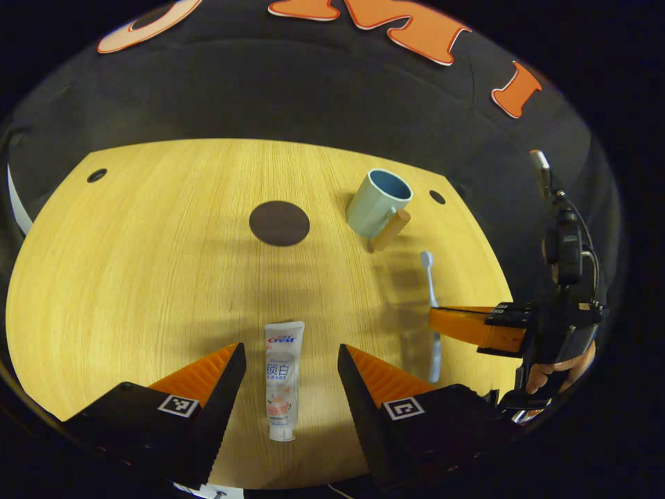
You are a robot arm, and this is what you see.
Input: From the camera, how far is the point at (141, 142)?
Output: Roughly 30.5 cm from the viewpoint.
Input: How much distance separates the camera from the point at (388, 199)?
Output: Somewhere near 26.6 cm.
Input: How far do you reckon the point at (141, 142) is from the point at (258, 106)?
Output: My estimate is 29.3 cm.
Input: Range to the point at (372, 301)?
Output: Somewhere near 26.9 cm.
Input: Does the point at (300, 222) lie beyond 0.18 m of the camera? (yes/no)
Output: Yes.
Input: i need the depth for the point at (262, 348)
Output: Approximately 19.4 cm.
